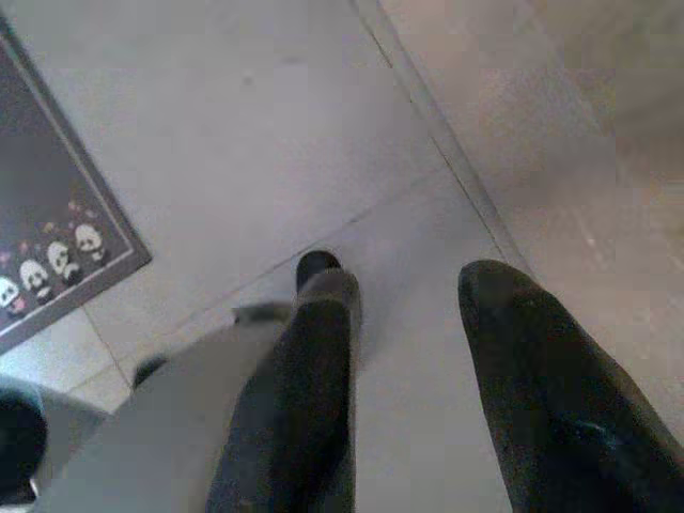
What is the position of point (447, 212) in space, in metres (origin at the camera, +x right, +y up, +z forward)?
(0.145, 0.054, 0.600)

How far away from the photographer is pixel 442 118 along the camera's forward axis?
0.59 meters

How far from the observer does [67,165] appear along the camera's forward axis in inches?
24.13

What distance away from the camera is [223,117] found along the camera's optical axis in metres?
0.60

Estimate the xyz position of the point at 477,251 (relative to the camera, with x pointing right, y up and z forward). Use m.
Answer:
(0.186, -0.001, 0.601)

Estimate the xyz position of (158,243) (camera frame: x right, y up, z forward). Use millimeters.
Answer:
(-263, 12, 616)

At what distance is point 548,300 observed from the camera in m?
0.07

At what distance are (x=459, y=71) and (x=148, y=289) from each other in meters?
0.50

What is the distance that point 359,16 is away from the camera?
58.6 cm

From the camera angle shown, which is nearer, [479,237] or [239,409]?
[239,409]

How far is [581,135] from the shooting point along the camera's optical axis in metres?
0.34

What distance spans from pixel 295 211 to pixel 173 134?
20.3 centimetres

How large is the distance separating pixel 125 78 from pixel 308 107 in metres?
0.26

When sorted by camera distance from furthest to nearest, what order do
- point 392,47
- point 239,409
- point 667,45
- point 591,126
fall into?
1. point 392,47
2. point 591,126
3. point 667,45
4. point 239,409

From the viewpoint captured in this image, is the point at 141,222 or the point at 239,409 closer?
the point at 239,409

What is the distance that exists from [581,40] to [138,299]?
23.74 inches

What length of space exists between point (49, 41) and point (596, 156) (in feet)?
2.30

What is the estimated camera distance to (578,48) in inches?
11.52

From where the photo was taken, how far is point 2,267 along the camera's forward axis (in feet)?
2.04

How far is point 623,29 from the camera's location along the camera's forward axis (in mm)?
255

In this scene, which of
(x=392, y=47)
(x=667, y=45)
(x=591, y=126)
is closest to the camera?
(x=667, y=45)

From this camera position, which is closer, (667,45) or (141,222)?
(667,45)

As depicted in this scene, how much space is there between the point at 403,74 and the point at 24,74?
1.747 feet
